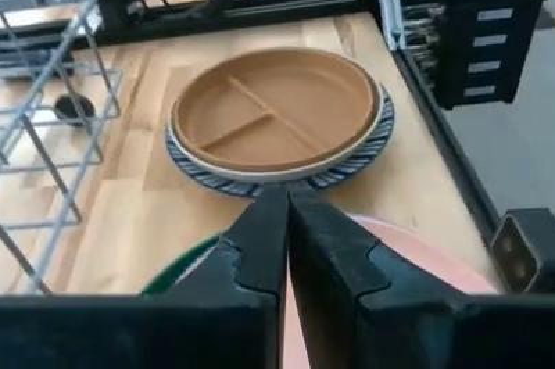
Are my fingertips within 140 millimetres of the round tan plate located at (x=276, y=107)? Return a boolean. false
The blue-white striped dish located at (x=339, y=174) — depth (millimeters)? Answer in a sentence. Measured from the camera, the blue-white striped dish is 350 millimetres away.
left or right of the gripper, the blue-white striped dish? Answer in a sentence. The side of the gripper that the blue-white striped dish is on is the right.
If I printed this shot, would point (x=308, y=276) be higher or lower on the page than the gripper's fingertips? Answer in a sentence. Point (x=308, y=276) is lower in the shot.
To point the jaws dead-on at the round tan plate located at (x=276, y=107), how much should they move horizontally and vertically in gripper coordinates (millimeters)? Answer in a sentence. The alignment correction needed for the round tan plate located at (x=276, y=107) in the tool frame is 19 millimetres to the right and 79 millimetres down.
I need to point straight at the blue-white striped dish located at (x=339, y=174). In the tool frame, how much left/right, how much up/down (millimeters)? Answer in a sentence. The alignment correction needed for the blue-white striped dish located at (x=339, y=174) in the end effector's frame is 62 millimetres to the right and 101 millimetres down.
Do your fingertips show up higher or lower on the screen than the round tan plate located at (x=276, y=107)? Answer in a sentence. The fingertips are lower in the picture.
